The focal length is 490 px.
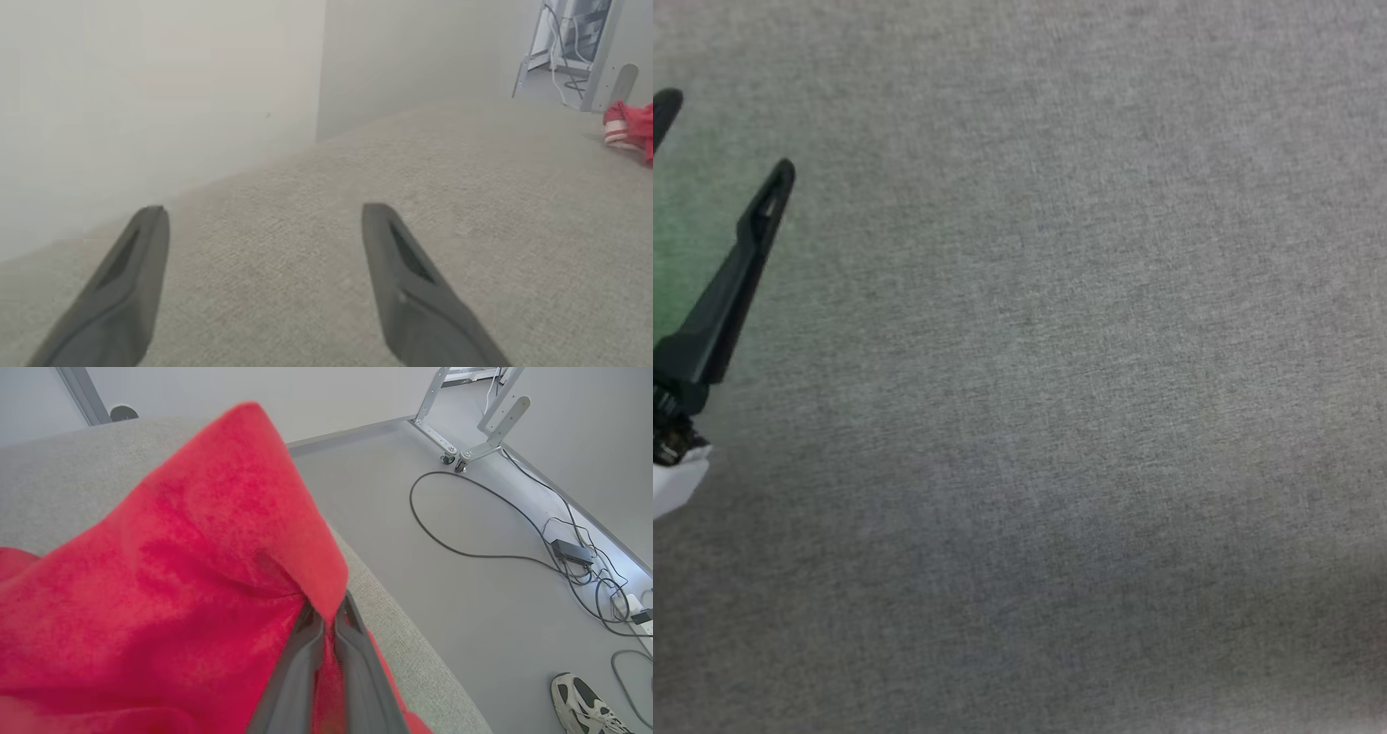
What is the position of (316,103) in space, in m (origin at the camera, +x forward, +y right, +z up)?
(0.656, -0.014, 0.110)

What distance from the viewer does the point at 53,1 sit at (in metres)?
0.339

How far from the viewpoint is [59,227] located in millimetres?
414

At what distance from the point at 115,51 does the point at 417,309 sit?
0.399 m

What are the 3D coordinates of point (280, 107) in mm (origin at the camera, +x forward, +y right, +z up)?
(598, -59, 96)

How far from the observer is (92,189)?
0.427 m

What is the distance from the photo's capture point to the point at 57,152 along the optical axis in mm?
389

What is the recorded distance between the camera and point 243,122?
0.555m

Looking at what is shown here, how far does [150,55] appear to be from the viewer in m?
0.426

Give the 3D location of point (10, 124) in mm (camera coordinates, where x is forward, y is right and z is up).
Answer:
(349, -248, 45)

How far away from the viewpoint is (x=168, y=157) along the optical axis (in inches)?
19.13

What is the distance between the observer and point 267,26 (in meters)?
0.531

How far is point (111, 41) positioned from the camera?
388 millimetres
